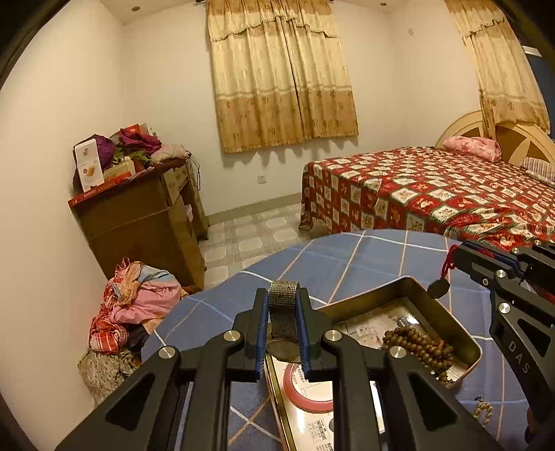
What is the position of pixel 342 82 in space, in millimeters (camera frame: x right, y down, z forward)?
(699, -1748, 1844)

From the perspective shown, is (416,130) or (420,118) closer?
(420,118)

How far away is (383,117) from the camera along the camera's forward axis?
217.7 cm

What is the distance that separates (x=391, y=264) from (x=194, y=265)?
115.6 centimetres

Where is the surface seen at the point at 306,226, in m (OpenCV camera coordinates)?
(0.221, -0.103, 1.776)

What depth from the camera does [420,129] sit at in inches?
82.71

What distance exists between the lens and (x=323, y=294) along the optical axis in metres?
0.30

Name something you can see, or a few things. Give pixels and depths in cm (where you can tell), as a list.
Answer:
- red cord (451, 260)
- beaded bracelet (484, 413)
- red quilt (434, 194): 55.8 cm
- blue checked cloth (347, 264): 34.9 cm
- metal mesh band (283, 312)
- open metal tin (413, 290): 23.1 cm

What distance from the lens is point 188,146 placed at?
185.4cm

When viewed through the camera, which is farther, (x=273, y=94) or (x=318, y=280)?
(x=273, y=94)

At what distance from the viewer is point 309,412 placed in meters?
0.15

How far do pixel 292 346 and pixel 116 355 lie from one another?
3.326 feet

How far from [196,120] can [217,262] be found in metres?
1.40

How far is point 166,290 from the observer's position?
3.141 ft

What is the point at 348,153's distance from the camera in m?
2.31

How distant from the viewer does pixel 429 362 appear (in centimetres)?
15.0

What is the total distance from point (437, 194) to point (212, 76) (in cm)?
214.9

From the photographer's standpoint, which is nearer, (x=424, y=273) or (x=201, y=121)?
(x=424, y=273)
